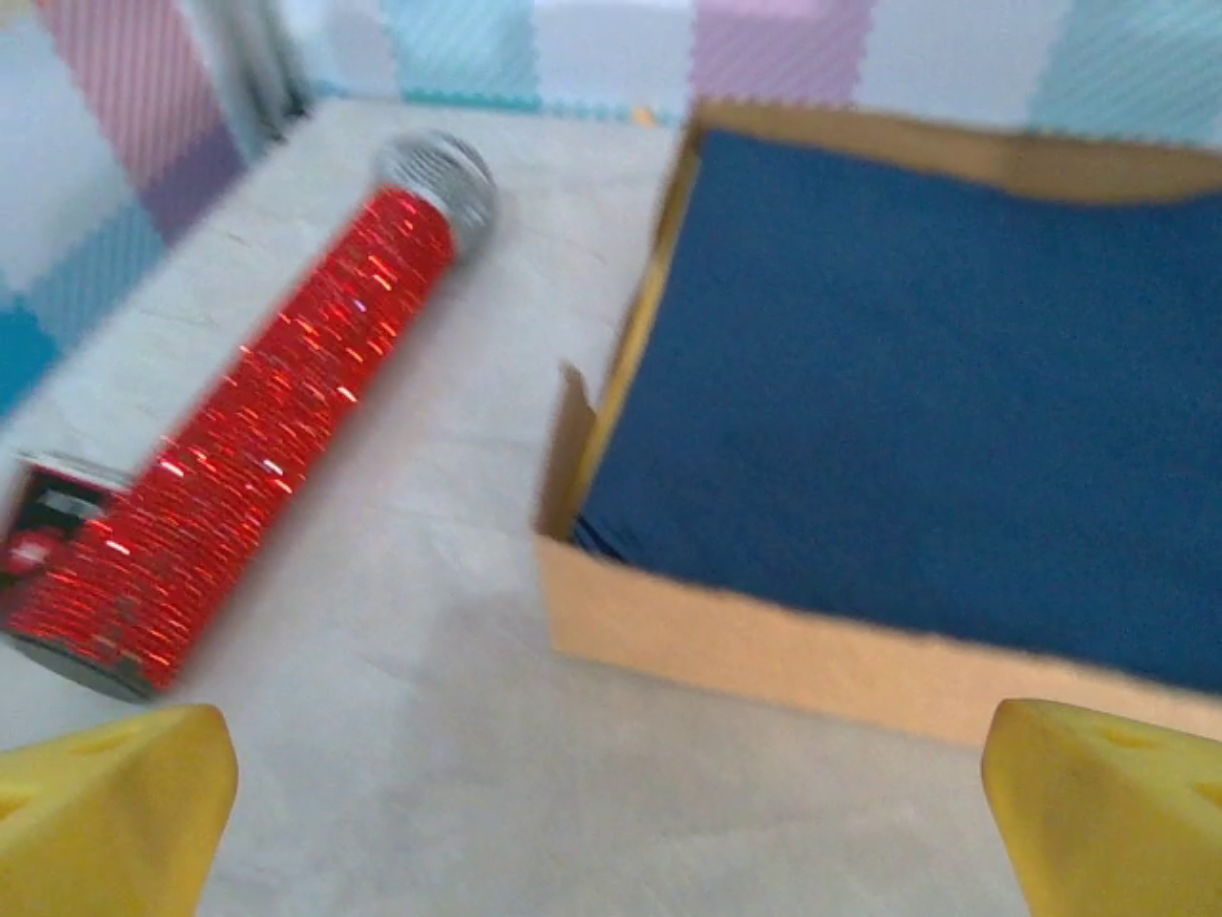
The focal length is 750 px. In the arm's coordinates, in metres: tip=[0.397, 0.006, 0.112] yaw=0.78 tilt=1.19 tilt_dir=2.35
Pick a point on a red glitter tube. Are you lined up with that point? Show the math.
Red glitter tube: pixel (249, 459)
Where the gripper would land, going straight down: (604, 914)
Offset right in the image ~ -0.100 m
Offset up in the image ~ 0.106 m
Image right, in the arm's axes = (cos(yaw), sin(yaw)) = (cos(0.78), sin(0.78)) = (0.711, 0.703)
Image up, in the arm's axes = (-sin(yaw), cos(yaw)) = (-0.703, 0.711)
Move = offset right * image right + offset up * image up = -0.100 * (0.711, 0.703) + 0.106 * (-0.703, 0.711) = (-0.146, 0.005) m
Goal = tip + move = (0.397, 0.006) + (-0.146, 0.005) = (0.251, 0.011) m
Distance to move = sqrt((-0.146)**2 + 0.005**2) = 0.146 m
Lined up (within 0.02 m)? 0.146 >= 0.02, so no
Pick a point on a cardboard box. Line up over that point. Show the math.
Cardboard box: pixel (764, 650)
Where the gripper would land, going straight down: (604, 914)
Offset right in the image ~ 0.036 m
Offset up in the image ~ 0.045 m
Image right, in the arm's axes = (cos(yaw), sin(yaw)) = (cos(0.78), sin(0.78)) = (0.711, 0.703)
Image up, in the arm's axes = (-sin(yaw), cos(yaw)) = (-0.703, 0.711)
Move = offset right * image right + offset up * image up = 0.036 * (0.711, 0.703) + 0.045 * (-0.703, 0.711) = (-0.006, 0.057) m
Goal = tip + move = (0.397, 0.006) + (-0.006, 0.057) = (0.391, 0.063) m
Distance to move = sqrt((-0.006)**2 + 0.057**2) = 0.057 m
Already lined up (within 0.02 m)? 0.057 >= 0.02, so no
